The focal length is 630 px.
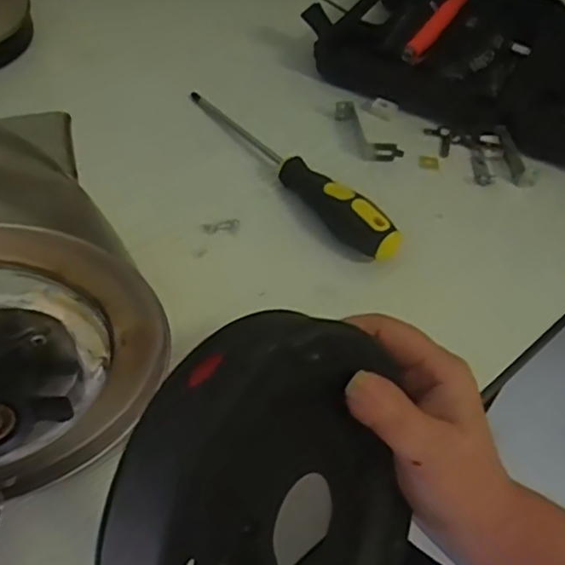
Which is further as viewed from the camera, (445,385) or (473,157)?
(473,157)

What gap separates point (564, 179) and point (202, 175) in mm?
266

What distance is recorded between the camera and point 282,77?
1.782 ft

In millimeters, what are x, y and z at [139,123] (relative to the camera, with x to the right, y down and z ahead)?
(-111, -124, 496)

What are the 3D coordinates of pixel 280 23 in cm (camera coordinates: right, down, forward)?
(-0.1, -24.0, 58.7)

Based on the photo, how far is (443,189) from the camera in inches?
18.48

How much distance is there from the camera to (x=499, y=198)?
45.4 centimetres

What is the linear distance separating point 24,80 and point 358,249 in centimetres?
33.0

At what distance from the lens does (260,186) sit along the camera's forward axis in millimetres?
453

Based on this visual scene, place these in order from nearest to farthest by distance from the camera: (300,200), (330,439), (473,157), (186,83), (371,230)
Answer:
(330,439)
(371,230)
(300,200)
(473,157)
(186,83)

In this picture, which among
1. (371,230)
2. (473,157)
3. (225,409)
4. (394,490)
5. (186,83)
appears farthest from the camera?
(186,83)

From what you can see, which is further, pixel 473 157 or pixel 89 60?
pixel 89 60

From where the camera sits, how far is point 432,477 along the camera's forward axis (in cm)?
26.1

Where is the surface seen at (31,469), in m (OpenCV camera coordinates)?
(-0.120, 0.090, 0.306)

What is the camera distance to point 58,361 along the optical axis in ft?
0.885

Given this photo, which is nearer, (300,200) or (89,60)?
(300,200)

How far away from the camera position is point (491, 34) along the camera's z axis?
0.585 m

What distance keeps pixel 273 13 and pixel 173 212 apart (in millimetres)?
278

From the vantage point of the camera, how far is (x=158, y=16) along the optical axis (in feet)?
1.956

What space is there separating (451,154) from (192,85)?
22.1 cm

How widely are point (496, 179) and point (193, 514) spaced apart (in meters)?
0.358

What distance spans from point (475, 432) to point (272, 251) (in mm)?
187

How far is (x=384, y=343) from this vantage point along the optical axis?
28.1 centimetres
